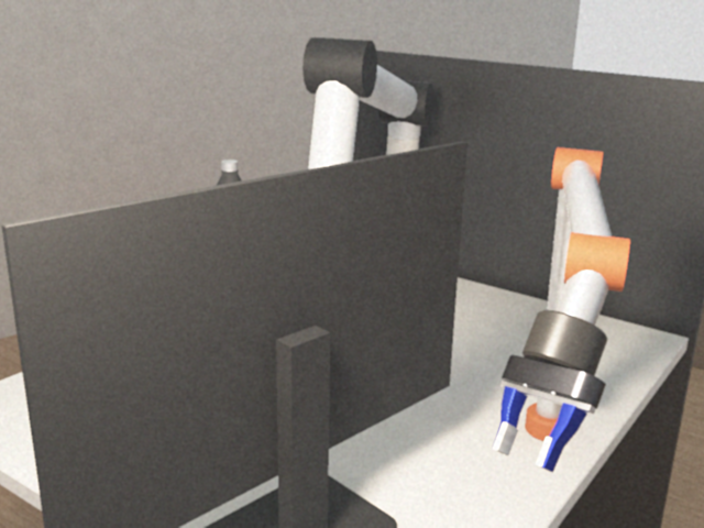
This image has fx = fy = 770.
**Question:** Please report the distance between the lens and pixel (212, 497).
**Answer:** 0.826 meters

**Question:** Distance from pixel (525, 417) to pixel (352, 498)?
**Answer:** 0.353 meters

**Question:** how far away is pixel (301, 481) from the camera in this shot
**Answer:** 0.880 meters

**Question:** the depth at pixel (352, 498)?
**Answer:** 1.003 meters

